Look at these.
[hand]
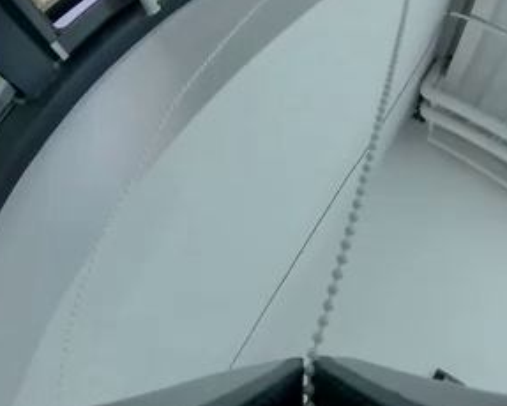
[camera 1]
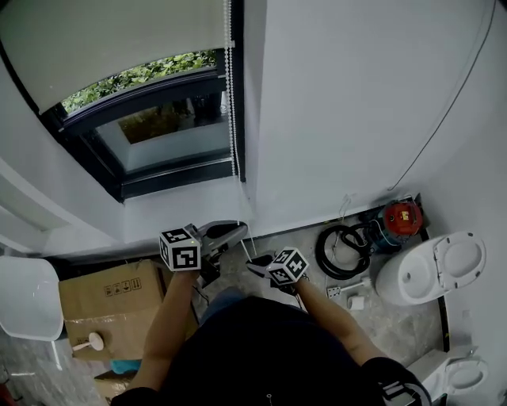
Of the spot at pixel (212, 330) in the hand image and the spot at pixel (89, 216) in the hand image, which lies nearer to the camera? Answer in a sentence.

The spot at pixel (89, 216) in the hand image sits closer.

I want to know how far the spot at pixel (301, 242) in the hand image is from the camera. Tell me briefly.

Close to 97.2 cm.

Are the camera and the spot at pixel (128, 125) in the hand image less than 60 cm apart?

Yes.

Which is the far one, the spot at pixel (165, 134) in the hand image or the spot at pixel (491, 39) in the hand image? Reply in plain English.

The spot at pixel (491, 39) in the hand image, I'd say.

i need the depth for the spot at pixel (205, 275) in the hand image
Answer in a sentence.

I'd say 49.1 cm.

